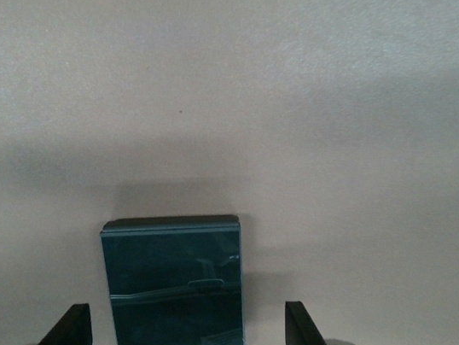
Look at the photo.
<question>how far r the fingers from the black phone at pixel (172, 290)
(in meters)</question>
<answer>0.013 meters.</answer>
